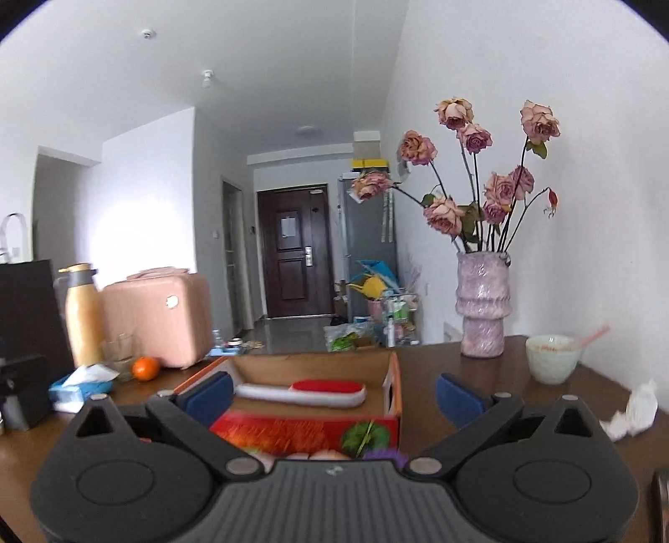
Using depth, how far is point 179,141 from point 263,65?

Approximately 1.19 metres.

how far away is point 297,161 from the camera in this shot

I'd estimate 4.68 metres.

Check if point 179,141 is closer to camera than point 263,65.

No.

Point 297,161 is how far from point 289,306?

Roughly 2.41 metres in a straight line.

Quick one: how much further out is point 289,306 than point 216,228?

The gap is 1.79 metres.

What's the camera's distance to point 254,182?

Maybe 4.80 metres.

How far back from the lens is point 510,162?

The depth is 0.75 metres.

